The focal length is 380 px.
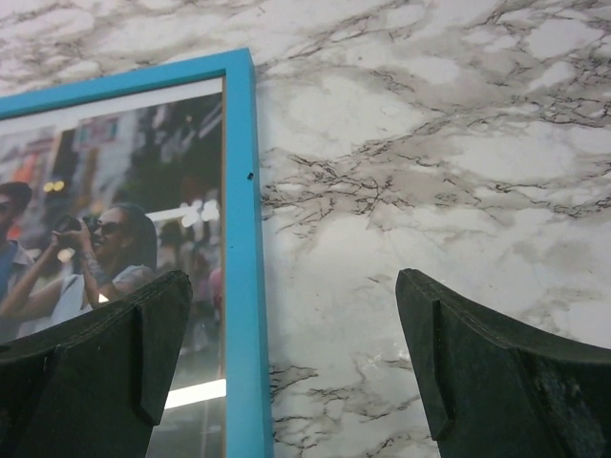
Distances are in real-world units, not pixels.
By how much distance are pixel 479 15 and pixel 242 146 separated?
23.7cm

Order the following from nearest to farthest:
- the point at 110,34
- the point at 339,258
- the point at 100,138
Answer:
the point at 339,258, the point at 100,138, the point at 110,34

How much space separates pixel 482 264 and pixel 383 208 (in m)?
0.07

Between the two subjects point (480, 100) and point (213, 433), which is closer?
point (213, 433)

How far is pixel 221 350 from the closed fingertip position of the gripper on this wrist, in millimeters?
93

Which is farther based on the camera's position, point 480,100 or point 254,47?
point 254,47

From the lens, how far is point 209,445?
0.20 meters

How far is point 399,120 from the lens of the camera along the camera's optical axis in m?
0.28

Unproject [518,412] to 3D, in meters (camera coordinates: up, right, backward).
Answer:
(-0.032, 0.037, -0.066)

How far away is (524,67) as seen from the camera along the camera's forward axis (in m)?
0.29

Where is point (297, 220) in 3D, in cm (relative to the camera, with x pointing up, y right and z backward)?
(0.7, -0.7, -25.7)

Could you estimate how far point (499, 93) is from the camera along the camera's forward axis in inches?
11.04

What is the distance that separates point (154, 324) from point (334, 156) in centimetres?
19.5

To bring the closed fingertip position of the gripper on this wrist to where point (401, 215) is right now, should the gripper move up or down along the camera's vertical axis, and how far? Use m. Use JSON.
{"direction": "up", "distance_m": 0.030}

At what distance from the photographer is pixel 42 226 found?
0.27 metres

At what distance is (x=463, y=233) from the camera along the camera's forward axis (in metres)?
0.24

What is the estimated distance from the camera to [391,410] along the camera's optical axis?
199 millimetres

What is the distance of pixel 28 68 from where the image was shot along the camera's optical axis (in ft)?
1.24

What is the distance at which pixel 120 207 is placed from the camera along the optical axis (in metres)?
0.27

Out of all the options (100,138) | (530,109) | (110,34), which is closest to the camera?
(530,109)

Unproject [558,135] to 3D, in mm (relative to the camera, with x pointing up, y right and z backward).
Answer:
(67, 175, -258)

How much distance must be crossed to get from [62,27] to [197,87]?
22.1cm

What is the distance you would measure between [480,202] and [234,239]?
0.529 feet

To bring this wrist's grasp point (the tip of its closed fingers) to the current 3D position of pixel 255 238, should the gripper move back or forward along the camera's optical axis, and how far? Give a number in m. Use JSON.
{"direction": "forward", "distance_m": 0.085}

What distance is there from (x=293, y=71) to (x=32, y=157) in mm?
228

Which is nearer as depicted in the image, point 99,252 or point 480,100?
point 99,252

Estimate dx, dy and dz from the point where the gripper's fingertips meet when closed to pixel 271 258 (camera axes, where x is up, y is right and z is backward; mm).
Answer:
(2, -18, -99)
